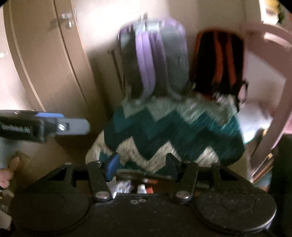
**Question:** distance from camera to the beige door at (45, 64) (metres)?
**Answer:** 0.729 m.

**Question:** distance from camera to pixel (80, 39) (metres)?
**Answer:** 0.643 m.

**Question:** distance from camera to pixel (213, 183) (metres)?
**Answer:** 0.064 m.

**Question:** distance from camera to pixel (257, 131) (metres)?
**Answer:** 0.522 m.

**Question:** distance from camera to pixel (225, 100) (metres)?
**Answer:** 0.587 m.

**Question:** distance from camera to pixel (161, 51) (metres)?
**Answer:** 0.493 m.

